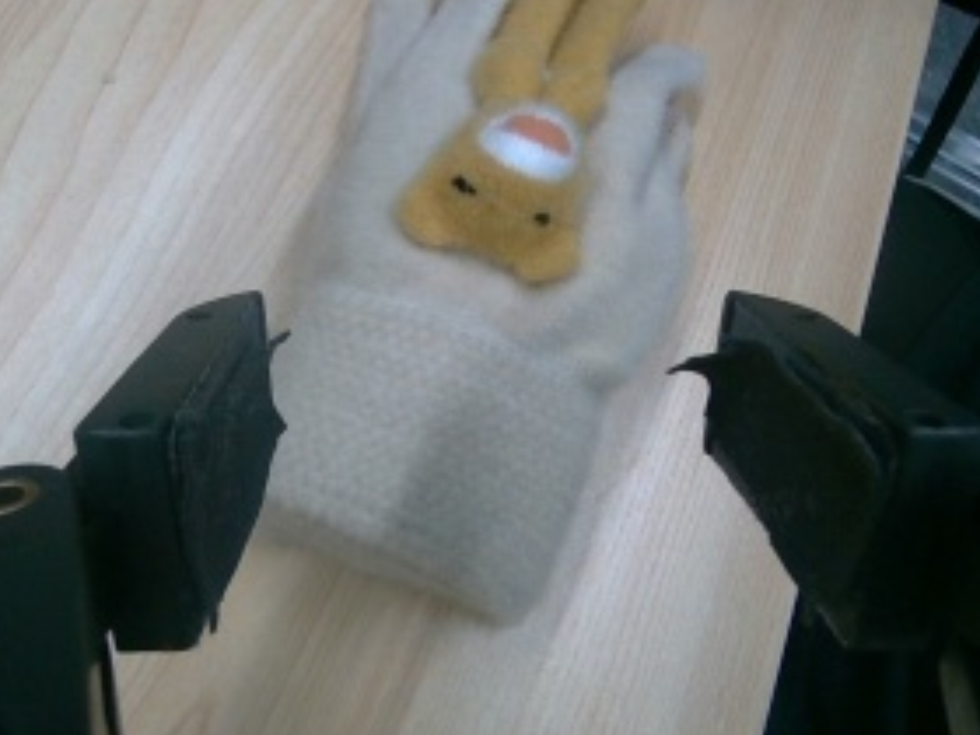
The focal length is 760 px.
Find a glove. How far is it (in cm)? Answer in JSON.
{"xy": [481, 316], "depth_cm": 16.4}
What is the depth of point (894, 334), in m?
0.275
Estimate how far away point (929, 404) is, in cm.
7.4
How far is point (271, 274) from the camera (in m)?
0.206
